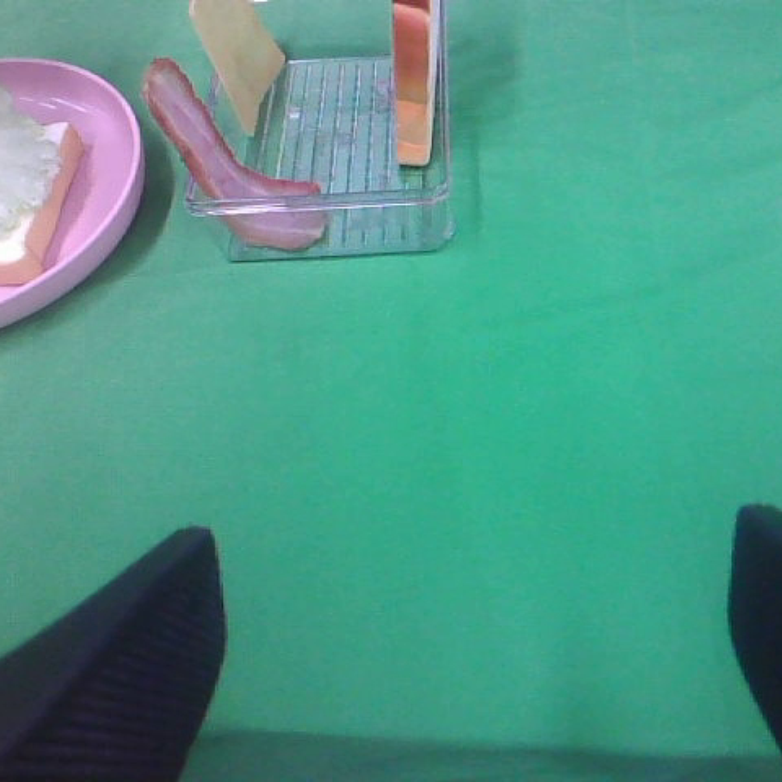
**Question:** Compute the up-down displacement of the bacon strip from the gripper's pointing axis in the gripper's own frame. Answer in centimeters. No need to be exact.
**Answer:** Looks like 4 centimeters up.

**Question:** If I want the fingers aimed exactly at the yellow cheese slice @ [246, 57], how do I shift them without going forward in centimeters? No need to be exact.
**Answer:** 12 centimeters left and 7 centimeters up to line up with the yellow cheese slice @ [246, 57].

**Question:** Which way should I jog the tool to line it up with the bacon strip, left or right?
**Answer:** Going by the photo, left.

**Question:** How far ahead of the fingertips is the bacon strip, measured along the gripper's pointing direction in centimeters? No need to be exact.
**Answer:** About 31 centimeters.

